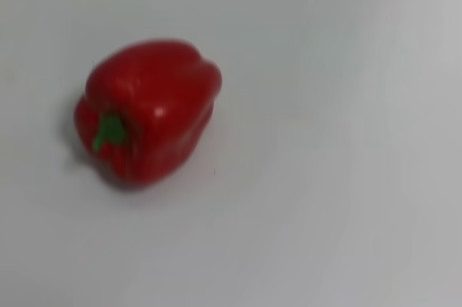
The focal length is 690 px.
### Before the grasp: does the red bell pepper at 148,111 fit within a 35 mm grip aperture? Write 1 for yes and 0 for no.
0

